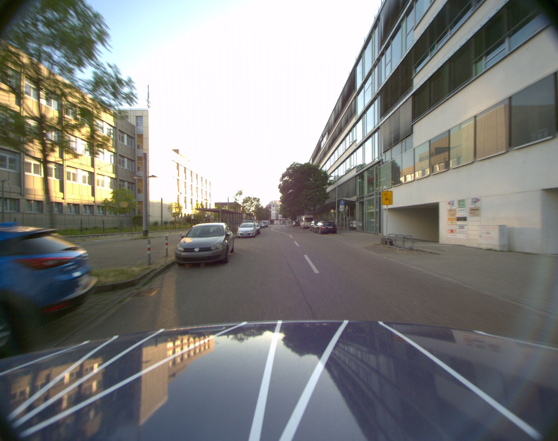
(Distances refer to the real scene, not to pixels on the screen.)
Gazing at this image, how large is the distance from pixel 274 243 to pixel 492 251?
35.7ft

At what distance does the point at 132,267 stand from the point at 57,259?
4.38 meters

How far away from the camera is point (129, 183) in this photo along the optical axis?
40.1 m

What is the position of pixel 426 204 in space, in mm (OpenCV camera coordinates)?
(9274, -1144, 12417)

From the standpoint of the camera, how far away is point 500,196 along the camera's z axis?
8222 mm

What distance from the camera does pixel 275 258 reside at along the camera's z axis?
8.39 m

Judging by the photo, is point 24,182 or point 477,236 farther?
point 24,182

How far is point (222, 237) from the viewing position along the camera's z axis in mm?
8138

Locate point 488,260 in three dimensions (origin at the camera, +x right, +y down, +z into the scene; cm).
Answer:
(707, 129, 666)

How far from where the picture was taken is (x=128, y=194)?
29.3 m

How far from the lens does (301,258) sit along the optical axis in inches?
328

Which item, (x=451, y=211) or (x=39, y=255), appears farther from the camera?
(x=451, y=211)

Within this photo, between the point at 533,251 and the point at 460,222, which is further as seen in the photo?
the point at 460,222

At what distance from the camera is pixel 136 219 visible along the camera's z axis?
116ft

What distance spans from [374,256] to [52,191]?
38386mm

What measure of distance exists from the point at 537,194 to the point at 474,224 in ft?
8.41

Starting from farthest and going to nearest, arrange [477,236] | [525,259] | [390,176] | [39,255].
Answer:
[390,176] → [477,236] → [525,259] → [39,255]

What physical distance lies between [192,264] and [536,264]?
10.7 metres

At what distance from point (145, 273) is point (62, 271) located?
3.36m

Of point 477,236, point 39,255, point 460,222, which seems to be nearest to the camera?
point 39,255

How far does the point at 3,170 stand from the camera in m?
21.2

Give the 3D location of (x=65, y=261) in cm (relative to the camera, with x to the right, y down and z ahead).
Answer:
(-320, 57, 292)

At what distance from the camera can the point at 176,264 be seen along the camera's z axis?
244 inches
